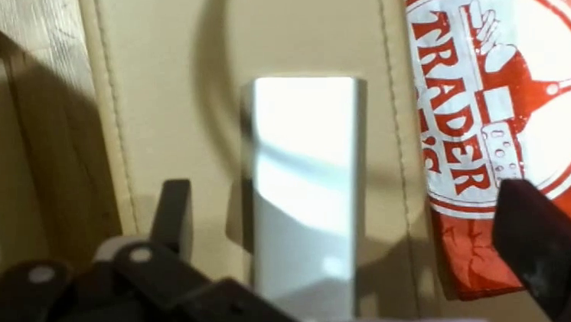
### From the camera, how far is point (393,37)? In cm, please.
around 17.2 cm

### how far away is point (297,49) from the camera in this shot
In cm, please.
around 17.2 cm

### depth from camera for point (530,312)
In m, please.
around 0.430 m

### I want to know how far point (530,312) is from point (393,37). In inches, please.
around 13.0 in

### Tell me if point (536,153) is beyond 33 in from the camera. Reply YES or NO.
NO

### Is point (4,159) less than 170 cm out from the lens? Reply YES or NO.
YES

